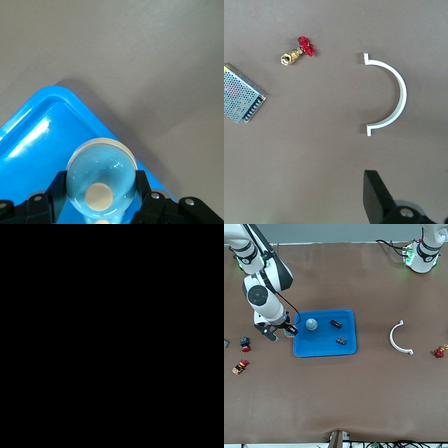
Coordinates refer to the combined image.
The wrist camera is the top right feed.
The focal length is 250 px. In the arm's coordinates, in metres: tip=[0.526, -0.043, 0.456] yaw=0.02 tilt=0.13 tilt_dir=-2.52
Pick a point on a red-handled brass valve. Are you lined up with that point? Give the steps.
Red-handled brass valve: at (296, 52)
Going straight down, the gripper lands at: (321, 82)
Error right in the picture ~ -0.053 m
Error up in the picture ~ 0.075 m
Picture right, in the arm's axes = (cos(yaw), sin(yaw)) = (cos(0.02), sin(0.02)) = (1.000, 0.020)
Picture up, in the arm's axes = (-sin(yaw), cos(yaw)) = (-0.020, 1.000)
Move = error right * picture right + error up * picture up = -0.053 * (1.000, 0.020) + 0.075 * (-0.020, 1.000) = (-0.054, 0.074) m
Goal = tip + move = (0.526, -0.043) + (-0.054, 0.074) = (0.472, 0.031) m
Length of the move = sqrt((-0.054)**2 + 0.074**2) = 0.092 m
Lined up (within 0.02 m)? 0.092 >= 0.02, so no
